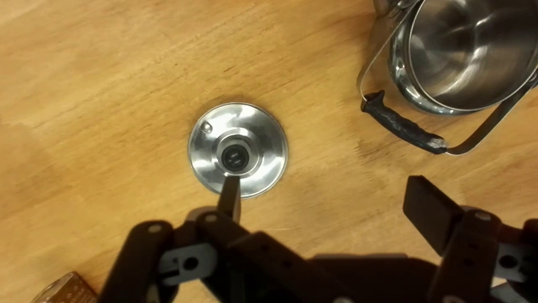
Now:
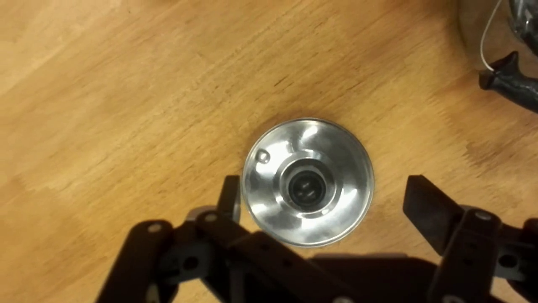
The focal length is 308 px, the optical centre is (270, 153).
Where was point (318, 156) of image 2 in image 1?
[249, 134]
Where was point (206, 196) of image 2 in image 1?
[158, 150]
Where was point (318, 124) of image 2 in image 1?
[253, 110]
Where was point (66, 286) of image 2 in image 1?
[35, 204]
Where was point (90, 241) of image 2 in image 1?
[58, 172]
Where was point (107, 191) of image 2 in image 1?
[75, 134]
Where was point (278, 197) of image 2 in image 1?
[214, 159]
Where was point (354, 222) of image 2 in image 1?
[269, 185]
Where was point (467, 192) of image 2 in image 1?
[352, 174]
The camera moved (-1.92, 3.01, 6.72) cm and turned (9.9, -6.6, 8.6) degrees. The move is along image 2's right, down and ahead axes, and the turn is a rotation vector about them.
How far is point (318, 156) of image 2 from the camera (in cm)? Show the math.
Match in image 1: (249, 134)
Lens distortion: small
With the camera's turn undone = (249, 134) rotated by (-9.9, 6.6, -8.6) degrees = (286, 188)
Parallax in x = 286 − 318 = -32 px
Pixels from centre = 286 − 270 = 16 px
Depth = (focal length × move right − pixels from centre × move ahead) / parallax = (308 × (-1.92) − 16 × 6.72) / (-32) = (-591.36 − 107.52) / (-32) = -698.88 / (-32) = 21.8 cm
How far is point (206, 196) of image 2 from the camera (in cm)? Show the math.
Match in image 1: (158, 150)
Lens distortion: small
With the camera's turn undone = (158, 150) rotated by (-9.9, 6.6, -8.6) degrees = (200, 217)
Parallax in y = 217 − 196 = 21 px
Pixels from centre = 217 − 153 = 64 px
Depth = (focal length × move down − pixels from centre × move ahead) / parallax = (308 × 3.01 − 64 × 6.72) / 21 = (927.08 − 430.08) / 21 = 497 / 21 = 23.7 cm
